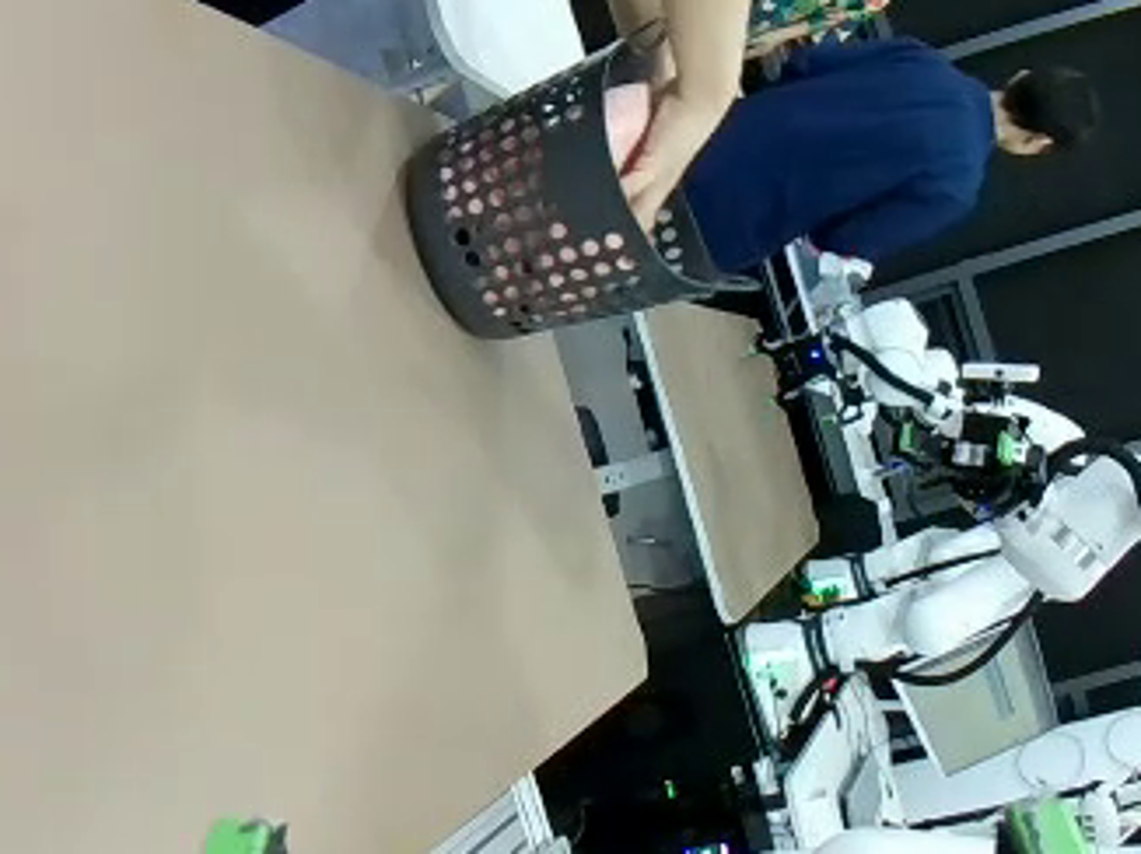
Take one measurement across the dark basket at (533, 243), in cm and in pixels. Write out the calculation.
Actual size ≈ 19.9 cm
Edges: (503, 103), (607, 314)
Size in the image = √((607 − 503)² + (314 − 103)²) = 235 px
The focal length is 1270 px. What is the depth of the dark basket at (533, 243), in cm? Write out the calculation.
Distance = focal length × actual size ÷ size in the image = 1270 × 19.9 ÷ 235 = 107.5 cm
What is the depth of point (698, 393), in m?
2.372
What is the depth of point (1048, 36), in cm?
460.1
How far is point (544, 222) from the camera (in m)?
0.994
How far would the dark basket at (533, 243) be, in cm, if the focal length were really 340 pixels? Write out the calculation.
Distance = focal length × actual size ÷ size in the image = 340 × 19.9 ÷ 235 = 28.8 cm
